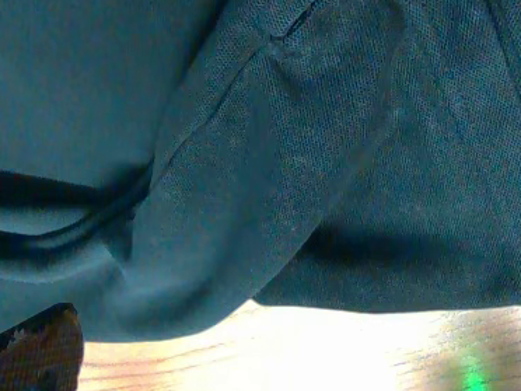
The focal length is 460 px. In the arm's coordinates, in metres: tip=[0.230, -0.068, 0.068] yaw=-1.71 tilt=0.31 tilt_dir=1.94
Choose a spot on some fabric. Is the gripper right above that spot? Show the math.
Fabric: at (203, 115)
Where the gripper would land: (359, 166)
Error right in the image ≈ -0.049 m
Error up in the image ≈ 0.017 m
Image right, in the arm's axes = (cos(yaw), sin(yaw)) = (cos(-1.71), sin(-1.71)) = (-0.139, -0.990)
Image up, in the arm's axes = (-sin(yaw), cos(yaw)) = (0.990, -0.139)
Move = error right × image right + error up × image up = -0.049 × (-0.139, -0.990) + 0.017 × (0.990, -0.139) = (0.024, 0.046) m
Goal = tip + move = (0.230, -0.068) + (0.024, 0.046) = (0.254, -0.022) m
Length of the move = √(0.024² + 0.046²) = 0.052 m
Lined up (within 0.02 m)? 0.052 ≥ 0.02, so no
